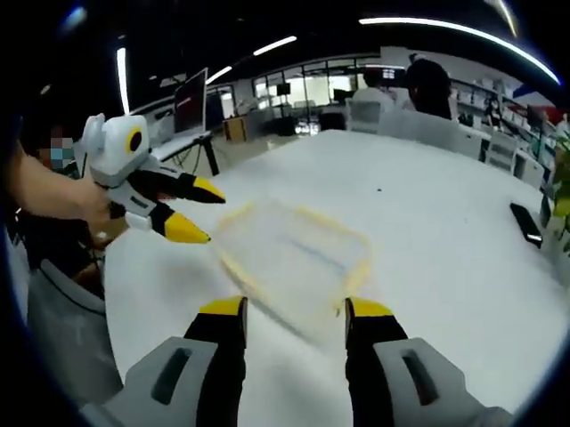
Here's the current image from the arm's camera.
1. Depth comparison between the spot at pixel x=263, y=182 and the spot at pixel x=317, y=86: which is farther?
spot at pixel x=317, y=86
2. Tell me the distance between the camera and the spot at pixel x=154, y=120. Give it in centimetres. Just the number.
369.4
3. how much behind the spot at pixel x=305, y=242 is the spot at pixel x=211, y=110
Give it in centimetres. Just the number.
435.2
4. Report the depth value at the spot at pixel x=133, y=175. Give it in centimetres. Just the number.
16.8
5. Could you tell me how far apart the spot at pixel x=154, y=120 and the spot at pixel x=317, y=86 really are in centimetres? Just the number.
476.1
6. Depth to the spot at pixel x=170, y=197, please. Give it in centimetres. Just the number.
21.2
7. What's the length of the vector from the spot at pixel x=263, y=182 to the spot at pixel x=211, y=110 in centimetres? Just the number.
567.5
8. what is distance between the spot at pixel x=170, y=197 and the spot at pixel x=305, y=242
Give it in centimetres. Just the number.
20.7
